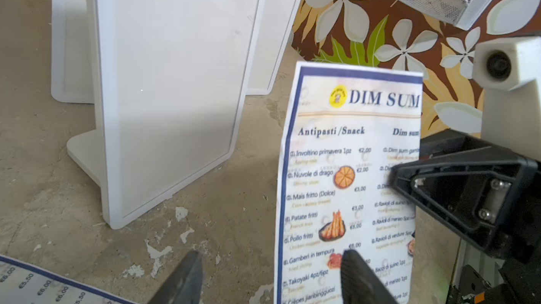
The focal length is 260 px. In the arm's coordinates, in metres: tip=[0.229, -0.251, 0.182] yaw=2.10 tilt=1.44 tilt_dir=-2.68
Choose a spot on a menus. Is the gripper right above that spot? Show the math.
Menus: at (352, 123)
Spot straight below the gripper: below the image
Gap right in the image ~ 0.042 m
Gap up in the image ~ 0.081 m
Image right, in the arm's axes = (cos(yaw), sin(yaw)) = (cos(2.10), sin(2.10)) = (-0.505, 0.863)
Image up, in the arm's axes = (-sin(yaw), cos(yaw)) = (-0.863, -0.505)
Move = gap right * image right + gap up * image up = 0.042 * (-0.505, 0.863) + 0.081 * (-0.863, -0.505) = (-0.091, -0.005) m
Goal = tip + move = (0.229, -0.251) + (-0.091, -0.005) = (0.138, -0.256) m
Distance to move = sqrt((-0.091)**2 + (-0.005)**2) = 0.091 m
Lined up (within 0.02 m)? 0.091 >= 0.02, so no
